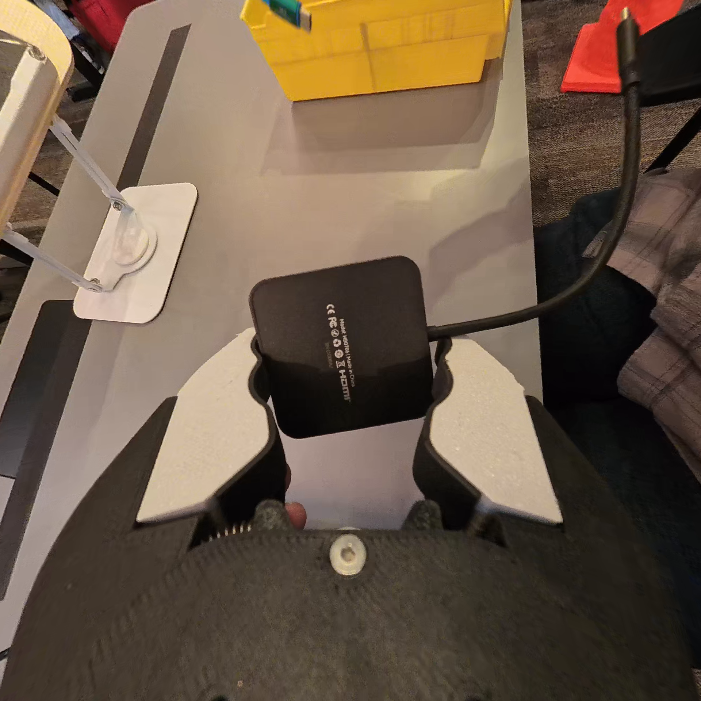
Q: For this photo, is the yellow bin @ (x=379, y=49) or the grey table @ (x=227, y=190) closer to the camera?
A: yellow bin
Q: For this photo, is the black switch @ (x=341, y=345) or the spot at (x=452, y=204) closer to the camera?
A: black switch @ (x=341, y=345)
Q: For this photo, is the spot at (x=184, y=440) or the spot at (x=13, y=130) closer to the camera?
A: spot at (x=184, y=440)
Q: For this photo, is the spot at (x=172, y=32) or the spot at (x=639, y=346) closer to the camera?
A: spot at (x=639, y=346)
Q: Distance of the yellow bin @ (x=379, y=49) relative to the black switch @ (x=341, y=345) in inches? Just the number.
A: 16.6
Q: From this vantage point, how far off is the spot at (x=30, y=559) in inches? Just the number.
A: 13.8
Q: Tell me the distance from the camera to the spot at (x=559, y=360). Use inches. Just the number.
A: 12.4
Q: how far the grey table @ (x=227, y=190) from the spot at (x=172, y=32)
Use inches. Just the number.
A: 17.8
